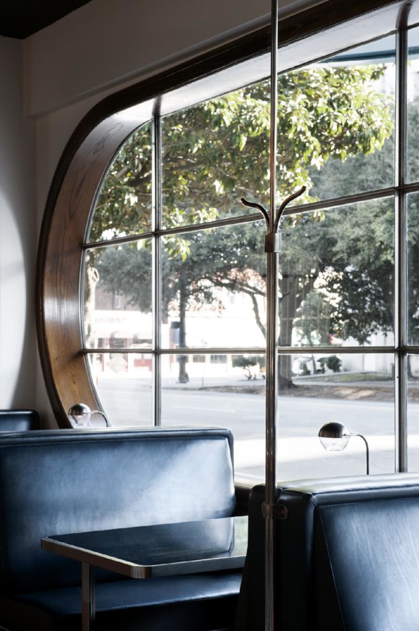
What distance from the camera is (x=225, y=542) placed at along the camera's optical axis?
8.61 feet

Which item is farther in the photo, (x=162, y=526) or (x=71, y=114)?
(x=71, y=114)

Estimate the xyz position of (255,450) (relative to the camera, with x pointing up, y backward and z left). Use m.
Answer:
(-1.05, -6.10, -0.36)

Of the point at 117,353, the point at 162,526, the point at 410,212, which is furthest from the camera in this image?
the point at 117,353

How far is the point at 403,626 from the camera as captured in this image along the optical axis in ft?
6.76

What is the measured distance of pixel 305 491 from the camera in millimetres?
2096

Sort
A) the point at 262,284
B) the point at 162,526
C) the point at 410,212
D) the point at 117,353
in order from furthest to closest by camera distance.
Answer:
the point at 262,284, the point at 117,353, the point at 410,212, the point at 162,526

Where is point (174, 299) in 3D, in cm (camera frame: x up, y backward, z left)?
(13, -654, 29)

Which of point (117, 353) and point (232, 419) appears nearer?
point (117, 353)

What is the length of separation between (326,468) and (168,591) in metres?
3.99

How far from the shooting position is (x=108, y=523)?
3.36m

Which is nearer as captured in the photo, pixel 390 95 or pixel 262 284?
pixel 390 95

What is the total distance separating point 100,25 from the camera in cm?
485

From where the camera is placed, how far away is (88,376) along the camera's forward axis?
554 cm

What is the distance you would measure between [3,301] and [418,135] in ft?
9.72

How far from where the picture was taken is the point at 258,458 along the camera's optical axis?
7.21 m

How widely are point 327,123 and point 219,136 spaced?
81cm

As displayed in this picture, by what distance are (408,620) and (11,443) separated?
70.6 inches

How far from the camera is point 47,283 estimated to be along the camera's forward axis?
18.0ft

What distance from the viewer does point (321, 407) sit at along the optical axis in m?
6.27

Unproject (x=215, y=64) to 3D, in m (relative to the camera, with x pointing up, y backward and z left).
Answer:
(1.28, -4.00, -0.03)

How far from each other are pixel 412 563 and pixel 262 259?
14.6 ft

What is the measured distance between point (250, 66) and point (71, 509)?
7.54 feet
